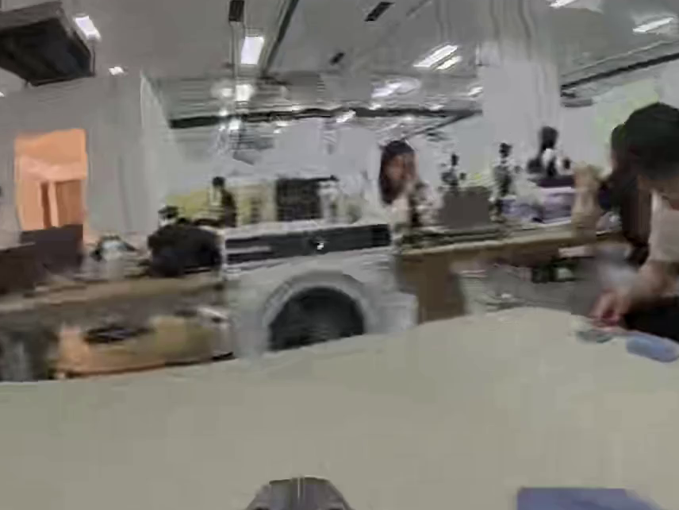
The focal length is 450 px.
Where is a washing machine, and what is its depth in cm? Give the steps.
Position in the image: (304, 283)
Endpoints: (229, 294), (394, 266)
Apparent size = √((394 - 229)² + (294 - 266)²) = 167 px
Actual size ≈ 57.6 cm
Distance from the camera = focal length × actual size / apparent size = 450 × 57.6 / 167 = 155.2 cm
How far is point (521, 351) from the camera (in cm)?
93.2
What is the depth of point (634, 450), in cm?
48.6
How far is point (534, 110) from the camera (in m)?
5.973
